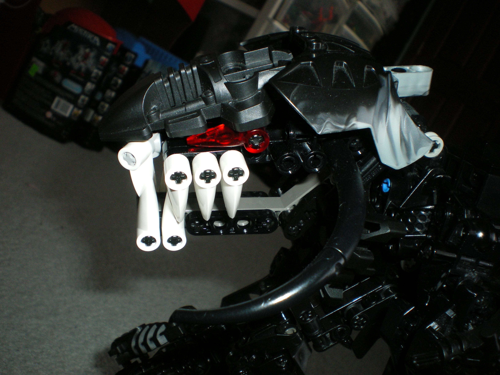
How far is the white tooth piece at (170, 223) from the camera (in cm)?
16.2
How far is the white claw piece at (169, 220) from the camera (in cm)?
16.2
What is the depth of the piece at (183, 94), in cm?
15.1
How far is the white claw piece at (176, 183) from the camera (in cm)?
14.9
